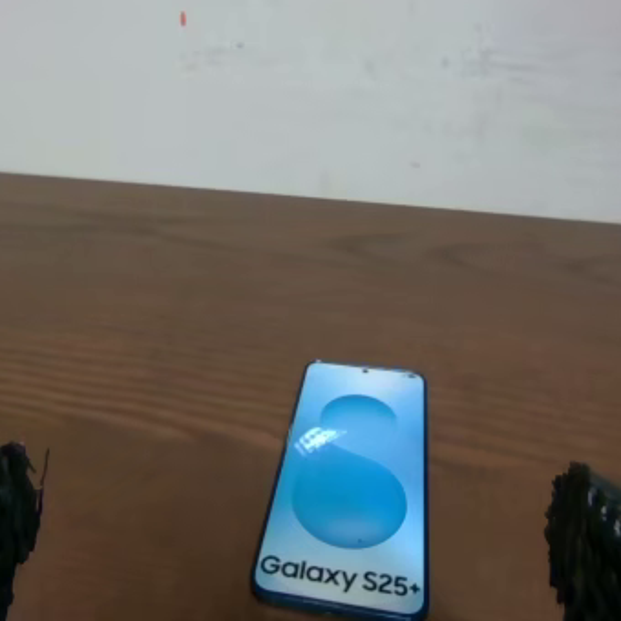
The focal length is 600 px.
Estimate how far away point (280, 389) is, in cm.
36.0
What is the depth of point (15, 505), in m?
0.097
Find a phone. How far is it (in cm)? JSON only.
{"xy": [338, 565], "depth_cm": 25.2}
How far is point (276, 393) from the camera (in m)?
0.357
